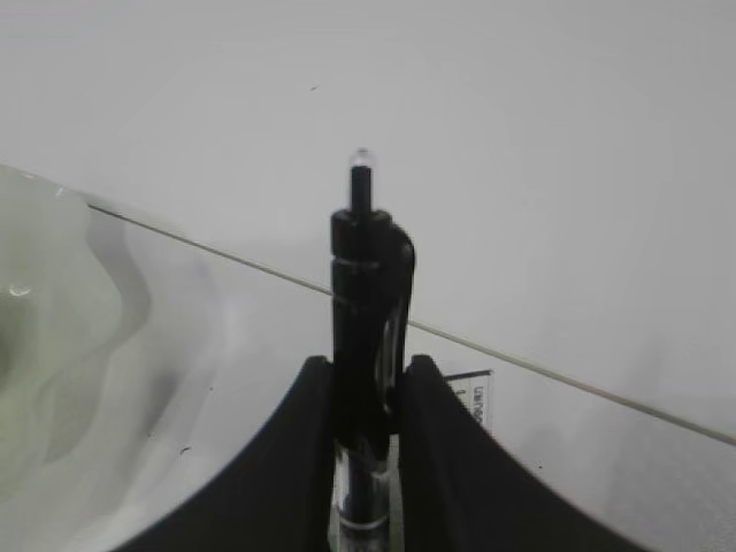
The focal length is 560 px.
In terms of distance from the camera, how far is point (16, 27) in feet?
1.556

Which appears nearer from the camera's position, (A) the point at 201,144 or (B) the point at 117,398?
(B) the point at 117,398

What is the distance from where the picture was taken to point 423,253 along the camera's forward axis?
13.93 inches

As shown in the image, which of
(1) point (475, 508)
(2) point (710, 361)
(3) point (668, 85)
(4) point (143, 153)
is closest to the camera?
(1) point (475, 508)

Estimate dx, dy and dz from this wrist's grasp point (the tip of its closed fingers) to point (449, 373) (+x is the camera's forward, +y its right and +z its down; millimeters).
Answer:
(184, 44, 39)

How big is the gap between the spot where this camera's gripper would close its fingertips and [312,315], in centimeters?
20.3

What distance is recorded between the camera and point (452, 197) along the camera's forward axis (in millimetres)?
384

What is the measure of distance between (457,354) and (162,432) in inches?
6.17

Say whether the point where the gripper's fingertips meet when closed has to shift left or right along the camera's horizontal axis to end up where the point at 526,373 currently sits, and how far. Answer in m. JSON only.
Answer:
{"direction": "right", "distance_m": 0.086}

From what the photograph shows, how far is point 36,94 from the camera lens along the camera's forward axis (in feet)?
1.390

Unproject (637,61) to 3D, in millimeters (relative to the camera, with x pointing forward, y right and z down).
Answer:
(488, 229, -165)

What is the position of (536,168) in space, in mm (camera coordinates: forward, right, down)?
(406, 119, -61)

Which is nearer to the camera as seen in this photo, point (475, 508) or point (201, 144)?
point (475, 508)

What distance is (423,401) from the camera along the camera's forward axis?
0.312ft

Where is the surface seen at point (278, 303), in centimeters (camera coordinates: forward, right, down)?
(32.5, -5.3, 2.8)

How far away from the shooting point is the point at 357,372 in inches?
4.33

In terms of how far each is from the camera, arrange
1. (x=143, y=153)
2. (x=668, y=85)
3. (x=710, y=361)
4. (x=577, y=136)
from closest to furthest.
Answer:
1. (x=710, y=361)
2. (x=143, y=153)
3. (x=577, y=136)
4. (x=668, y=85)

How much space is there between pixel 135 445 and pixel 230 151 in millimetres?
208

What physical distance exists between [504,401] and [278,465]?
0.241 meters

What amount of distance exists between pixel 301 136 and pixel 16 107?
208mm

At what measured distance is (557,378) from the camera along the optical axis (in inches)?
12.10

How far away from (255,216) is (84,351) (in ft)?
0.412

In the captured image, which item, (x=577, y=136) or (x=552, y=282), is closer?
(x=552, y=282)

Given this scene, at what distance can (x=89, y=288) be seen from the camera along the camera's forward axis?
0.910ft

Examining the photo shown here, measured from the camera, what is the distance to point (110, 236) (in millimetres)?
348

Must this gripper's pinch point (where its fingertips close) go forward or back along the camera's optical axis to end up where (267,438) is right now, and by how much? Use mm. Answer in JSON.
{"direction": "back", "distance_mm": 36}

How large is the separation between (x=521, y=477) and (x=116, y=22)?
52.5cm
